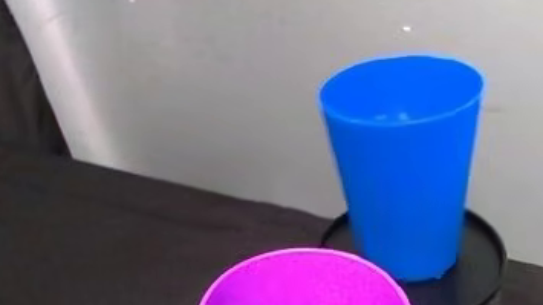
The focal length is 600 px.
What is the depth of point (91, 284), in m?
0.437
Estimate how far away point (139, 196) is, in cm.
52.9
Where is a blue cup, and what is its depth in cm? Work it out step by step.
Location: (398, 198)
Edge pixels: (335, 155), (468, 175)
Apparent size = sqrt((468 - 335)**2 + (175 - 155)**2) = 134 px
Real size ~ 5.2 cm
Depth = focal length * real size / apparent size = 600 * 5.2 / 134 = 23.3 cm
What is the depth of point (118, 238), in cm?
48.0
